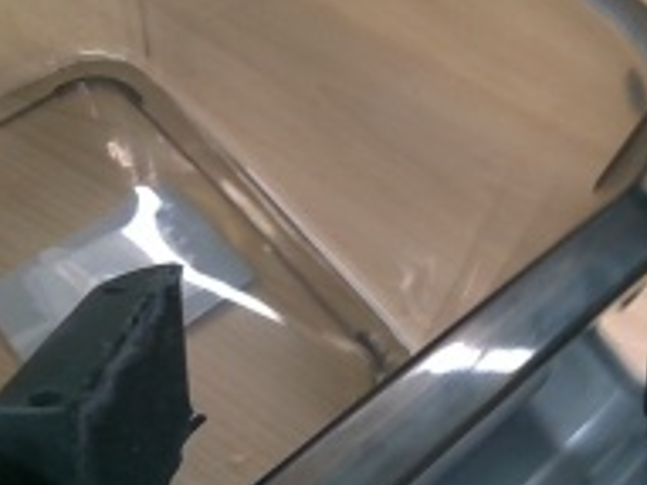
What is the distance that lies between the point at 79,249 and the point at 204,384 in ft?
0.210

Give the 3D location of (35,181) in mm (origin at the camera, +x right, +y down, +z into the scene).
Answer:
(-98, -21, 256)

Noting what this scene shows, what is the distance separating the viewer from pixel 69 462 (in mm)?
65

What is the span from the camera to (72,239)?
24.4 cm

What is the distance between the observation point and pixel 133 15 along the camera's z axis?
0.304 m

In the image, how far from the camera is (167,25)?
0.298m

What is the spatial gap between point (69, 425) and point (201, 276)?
0.576 feet

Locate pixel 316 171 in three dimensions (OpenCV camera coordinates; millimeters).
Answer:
(-2, -25, 263)

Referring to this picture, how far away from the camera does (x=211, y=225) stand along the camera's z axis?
0.822 ft

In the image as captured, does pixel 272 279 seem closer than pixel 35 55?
Yes

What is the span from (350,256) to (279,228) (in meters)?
0.026

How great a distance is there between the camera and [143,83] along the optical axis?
0.286 metres

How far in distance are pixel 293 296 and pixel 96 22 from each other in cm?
14.8

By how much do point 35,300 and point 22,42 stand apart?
0.117m

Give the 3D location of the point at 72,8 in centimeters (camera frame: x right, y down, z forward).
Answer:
(-10.1, -9.5, 30.4)

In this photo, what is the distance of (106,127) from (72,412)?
222 millimetres

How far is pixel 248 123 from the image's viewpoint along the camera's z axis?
10.78 inches

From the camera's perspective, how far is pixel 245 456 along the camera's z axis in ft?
0.681

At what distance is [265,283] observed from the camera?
0.786ft
